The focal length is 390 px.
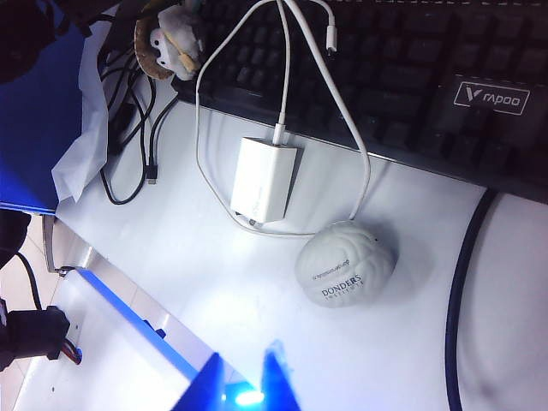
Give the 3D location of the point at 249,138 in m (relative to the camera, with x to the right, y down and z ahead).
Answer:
(-0.026, -0.058, 0.339)

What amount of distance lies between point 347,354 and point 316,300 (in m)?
0.06

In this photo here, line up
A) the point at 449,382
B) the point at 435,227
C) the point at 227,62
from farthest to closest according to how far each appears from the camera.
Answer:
the point at 227,62, the point at 435,227, the point at 449,382

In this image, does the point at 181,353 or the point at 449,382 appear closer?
the point at 449,382

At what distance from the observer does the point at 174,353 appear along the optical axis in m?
0.44

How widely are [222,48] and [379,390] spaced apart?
13.08 inches

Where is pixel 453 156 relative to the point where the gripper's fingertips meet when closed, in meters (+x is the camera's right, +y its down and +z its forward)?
(0.119, -0.068, 0.152)

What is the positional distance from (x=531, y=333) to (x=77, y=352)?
20.70 inches

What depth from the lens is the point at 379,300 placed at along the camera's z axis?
29.5 centimetres

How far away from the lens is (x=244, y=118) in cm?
38.6

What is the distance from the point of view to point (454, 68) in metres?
0.26

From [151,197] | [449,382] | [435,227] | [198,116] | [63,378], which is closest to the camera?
[449,382]

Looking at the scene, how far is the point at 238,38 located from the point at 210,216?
17.9 cm

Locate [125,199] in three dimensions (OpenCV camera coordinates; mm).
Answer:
(-201, -6, 510)

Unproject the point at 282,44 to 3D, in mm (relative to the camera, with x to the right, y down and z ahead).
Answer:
(3, -139, 342)

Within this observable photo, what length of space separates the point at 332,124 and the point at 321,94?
0.03 meters

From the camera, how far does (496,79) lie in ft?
0.80

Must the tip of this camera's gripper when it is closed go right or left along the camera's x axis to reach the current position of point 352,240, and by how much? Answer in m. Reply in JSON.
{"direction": "right", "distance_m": 0.059}

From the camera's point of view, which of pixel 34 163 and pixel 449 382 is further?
pixel 34 163

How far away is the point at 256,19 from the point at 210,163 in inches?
5.99

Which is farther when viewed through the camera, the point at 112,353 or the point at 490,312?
the point at 112,353

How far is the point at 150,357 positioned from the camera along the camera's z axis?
1.455 feet

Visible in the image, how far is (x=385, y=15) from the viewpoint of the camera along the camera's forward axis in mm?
284

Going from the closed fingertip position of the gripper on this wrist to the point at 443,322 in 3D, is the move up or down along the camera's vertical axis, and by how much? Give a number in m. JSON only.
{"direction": "down", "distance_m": 0.044}

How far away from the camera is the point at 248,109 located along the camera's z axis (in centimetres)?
36.5

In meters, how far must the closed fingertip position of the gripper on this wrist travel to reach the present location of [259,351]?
0.27

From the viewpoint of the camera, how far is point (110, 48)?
53.8cm
